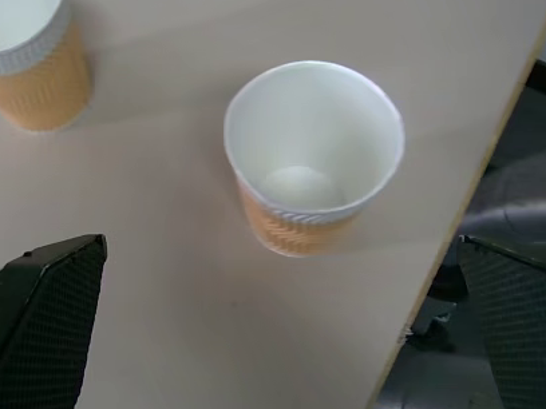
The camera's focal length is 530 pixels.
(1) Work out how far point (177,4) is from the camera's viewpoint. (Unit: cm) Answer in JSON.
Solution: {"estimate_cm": 36.1}
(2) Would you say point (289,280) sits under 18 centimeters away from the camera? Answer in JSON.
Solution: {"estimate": false}
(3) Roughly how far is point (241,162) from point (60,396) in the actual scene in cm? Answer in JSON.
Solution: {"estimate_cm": 18.5}
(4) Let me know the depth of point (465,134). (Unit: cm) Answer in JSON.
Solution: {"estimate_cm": 32.8}
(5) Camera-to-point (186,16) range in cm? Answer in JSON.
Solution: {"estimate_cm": 35.7}
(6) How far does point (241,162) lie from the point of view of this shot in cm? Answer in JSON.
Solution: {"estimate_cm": 25.4}
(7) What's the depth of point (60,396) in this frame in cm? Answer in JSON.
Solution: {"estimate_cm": 7.7}
